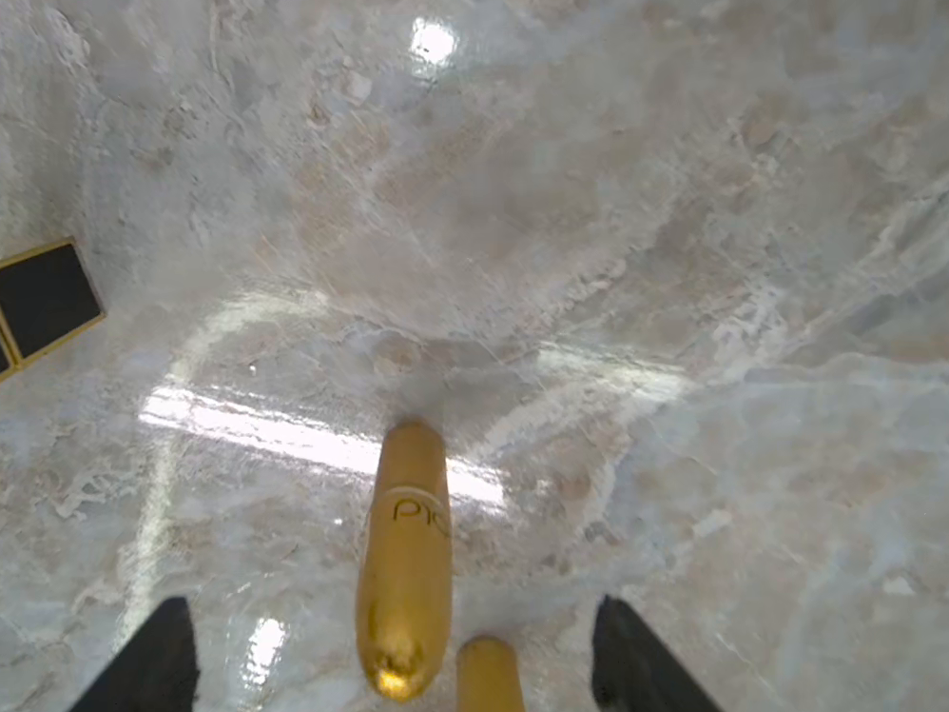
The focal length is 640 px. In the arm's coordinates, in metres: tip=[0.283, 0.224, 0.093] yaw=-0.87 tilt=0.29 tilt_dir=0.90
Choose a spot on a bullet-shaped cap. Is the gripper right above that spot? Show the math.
Bullet-shaped cap: at (489, 700)
Spot straight below the gripper: (425, 406)
Offset right in the image ~ 0.020 m
Offset up in the image ~ -0.069 m
Image right, in the arm's axes = (cos(yaw), sin(yaw)) = (cos(-0.87), sin(-0.87)) = (0.645, -0.764)
Image up, in the arm's axes = (-sin(yaw), cos(yaw)) = (0.764, 0.645)
Move = offset right * image right + offset up * image up = 0.020 * (0.645, -0.764) + (-0.069) * (0.764, 0.645) = (-0.040, -0.060) m
New position = tip + move = (0.283, 0.224) + (-0.040, -0.060) = (0.243, 0.164) m
Length of the move = sqrt((-0.040)**2 + (-0.060)**2) = 0.072 m
Lined up (within 0.02 m)? 0.072 >= 0.02, so no
